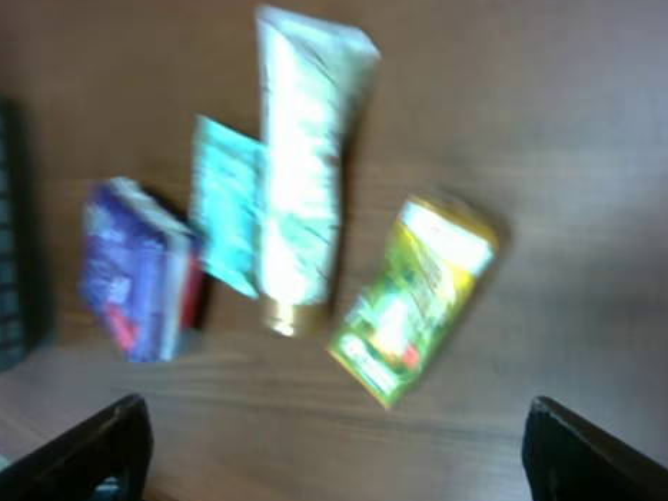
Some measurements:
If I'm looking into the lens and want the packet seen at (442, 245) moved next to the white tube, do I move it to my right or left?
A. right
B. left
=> A
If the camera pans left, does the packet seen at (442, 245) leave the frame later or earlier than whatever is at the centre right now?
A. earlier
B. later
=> A
